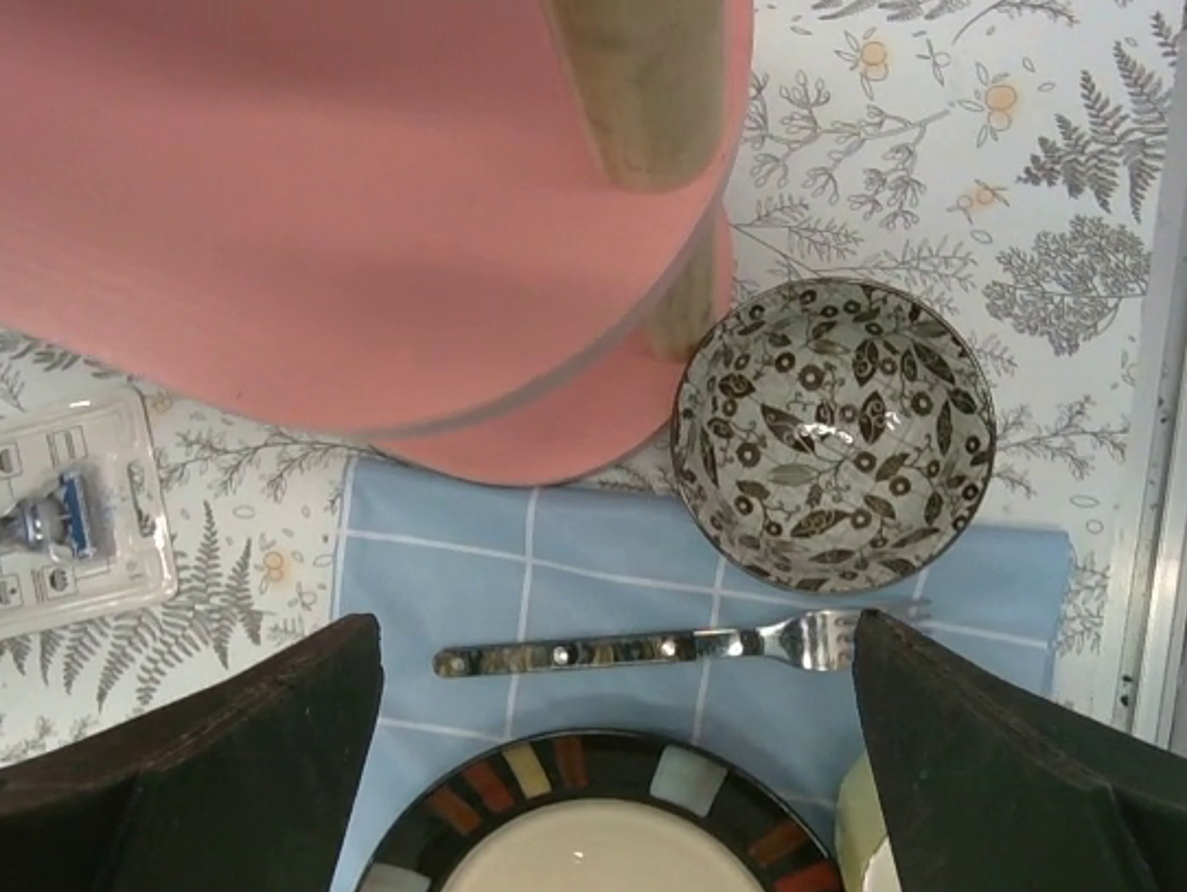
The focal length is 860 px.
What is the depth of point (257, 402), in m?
0.194
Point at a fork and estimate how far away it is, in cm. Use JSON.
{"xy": [811, 638], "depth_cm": 35.5}
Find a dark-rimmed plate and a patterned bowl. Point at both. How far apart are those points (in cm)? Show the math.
Dark-rimmed plate: pixel (485, 829), depth ≈ 36.4 cm
Patterned bowl: pixel (835, 408), depth ≈ 36.0 cm
Offset in the image plane ≈ 23.1 cm
Depth offset = 36.4 - 36.0 = 0.4 cm
Total distance = sqrt(offset in the image plane^2 + depth offset^2) = sqrt(23.1^2 + 0.4^2) = 23.1 cm
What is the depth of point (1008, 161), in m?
0.366
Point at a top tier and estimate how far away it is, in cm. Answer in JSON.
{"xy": [309, 207], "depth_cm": 19.4}
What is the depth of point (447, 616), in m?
0.379
